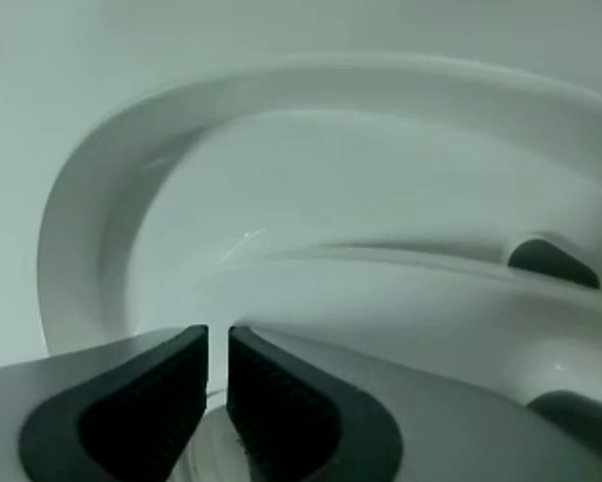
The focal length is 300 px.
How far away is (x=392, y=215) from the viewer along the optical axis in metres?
0.127

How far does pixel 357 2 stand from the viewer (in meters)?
0.093

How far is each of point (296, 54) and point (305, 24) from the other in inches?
0.49

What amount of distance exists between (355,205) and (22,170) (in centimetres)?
21.7

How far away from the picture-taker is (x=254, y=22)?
0.099 metres

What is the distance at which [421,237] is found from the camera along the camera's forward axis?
0.127 meters

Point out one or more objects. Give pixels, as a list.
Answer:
- ring (425, 117)

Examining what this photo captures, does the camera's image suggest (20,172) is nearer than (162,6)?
No

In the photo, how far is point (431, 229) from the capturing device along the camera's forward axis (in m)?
0.125

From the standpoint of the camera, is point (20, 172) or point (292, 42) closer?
point (292, 42)

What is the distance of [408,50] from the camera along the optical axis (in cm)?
9.5

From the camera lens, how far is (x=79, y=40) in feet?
0.368

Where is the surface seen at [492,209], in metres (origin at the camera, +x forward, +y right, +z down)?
(0.112, 0.075, -0.010)

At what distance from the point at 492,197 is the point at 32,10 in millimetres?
272

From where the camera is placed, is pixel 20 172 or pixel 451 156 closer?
pixel 451 156

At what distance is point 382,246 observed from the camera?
131mm

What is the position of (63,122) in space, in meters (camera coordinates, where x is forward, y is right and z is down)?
(0.132, -0.140, -0.069)
